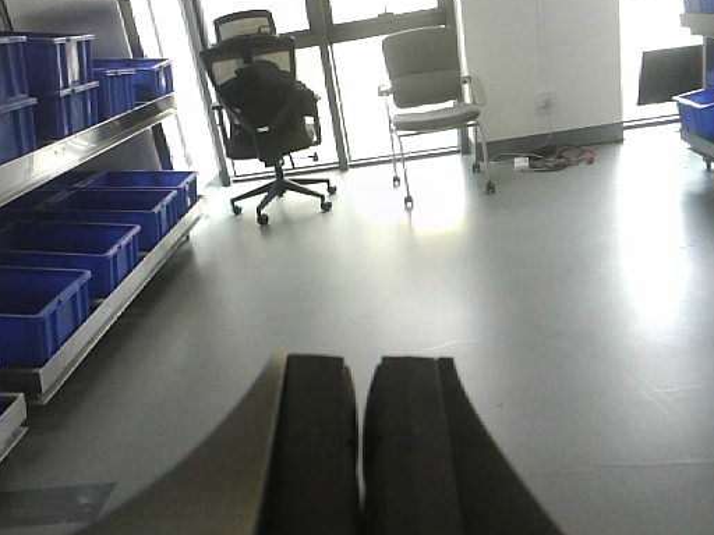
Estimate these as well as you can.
Between the point at (509, 332) and the point at (520, 50), what's the distance in m? 2.55
Which of these is closer to the viewer: the point at (89, 199) or the point at (138, 401)? point at (138, 401)
Taking 2 meters as the threshold, is the point at (550, 215) beyond it from the camera? Yes.
What's the depth to the point at (280, 109) in m? 3.63
Work out how far the point at (349, 199) is from the camera's viewpoint. [m] 3.93
How far away does the point at (509, 332) sit from the point where this was shot in m? 2.17
Let me know the depth of the point at (520, 50). [m] 4.16
what's the real distance the point at (280, 109) to the point at (138, 401)
[m] 2.00
